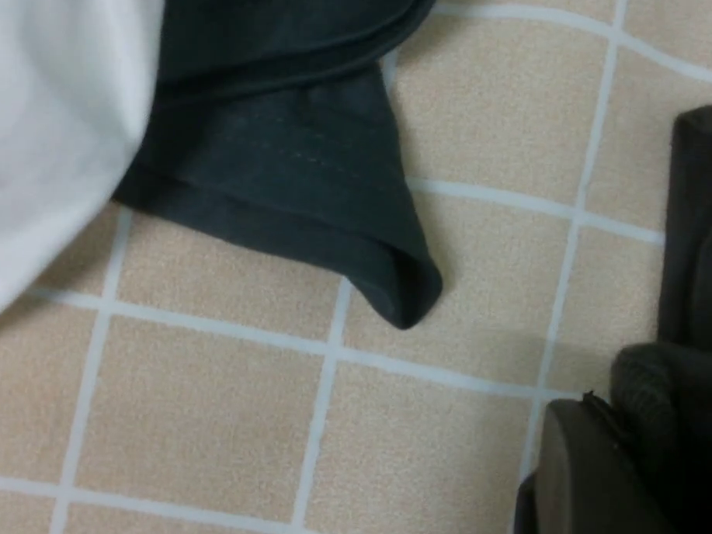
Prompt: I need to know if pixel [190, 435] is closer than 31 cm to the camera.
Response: yes

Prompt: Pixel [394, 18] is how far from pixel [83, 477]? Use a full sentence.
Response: In the real scene, pixel [83, 477] and pixel [394, 18] are separated by 11.1 cm, point to point.

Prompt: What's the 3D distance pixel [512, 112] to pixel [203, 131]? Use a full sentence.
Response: distance from pixel [512, 112] to pixel [203, 131] is roughly 6.6 cm

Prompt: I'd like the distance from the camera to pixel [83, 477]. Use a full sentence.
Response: From the lens, pixel [83, 477] is about 14.0 cm away.

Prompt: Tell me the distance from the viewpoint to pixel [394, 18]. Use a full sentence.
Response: Pixel [394, 18] is at a depth of 14.1 cm.

